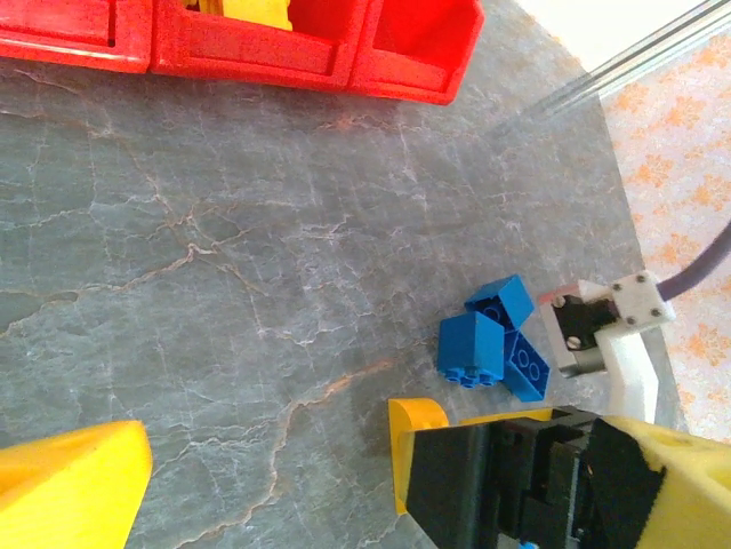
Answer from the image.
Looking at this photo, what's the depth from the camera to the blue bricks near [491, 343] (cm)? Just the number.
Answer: 30.3
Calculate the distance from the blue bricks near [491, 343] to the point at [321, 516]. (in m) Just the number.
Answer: 0.153
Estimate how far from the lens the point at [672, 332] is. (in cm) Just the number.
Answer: 65.0
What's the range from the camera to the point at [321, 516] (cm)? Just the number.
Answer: 22.4
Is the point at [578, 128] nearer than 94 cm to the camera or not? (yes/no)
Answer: yes
